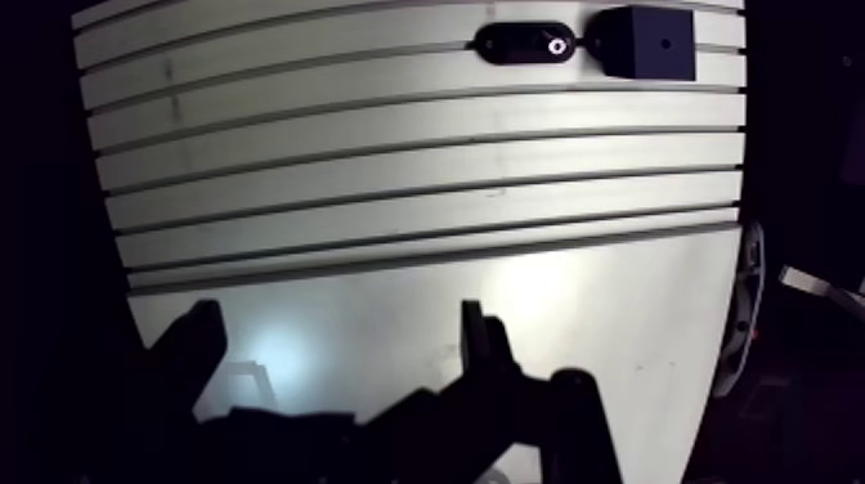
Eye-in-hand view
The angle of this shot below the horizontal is 71 degrees.
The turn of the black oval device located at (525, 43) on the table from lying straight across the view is 7 degrees.
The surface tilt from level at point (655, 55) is 2 degrees.
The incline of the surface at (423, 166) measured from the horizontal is 0 degrees.
